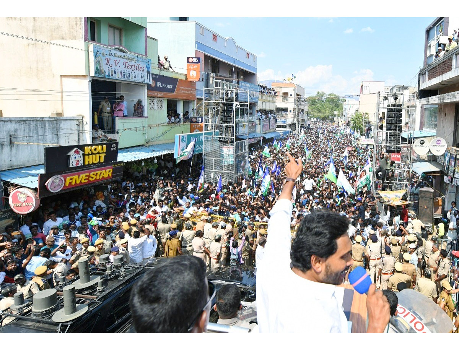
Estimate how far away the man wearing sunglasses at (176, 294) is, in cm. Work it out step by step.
Opposite edges: (130, 294), (212, 294)
Physical size ≈ 31.6 cm
Size in the image = 212 - 130 = 82 px
Focal length ≈ 370 px
Depth = focal length × physical size / size in the image = 370 × 31.6 / 82 = 142.6 cm
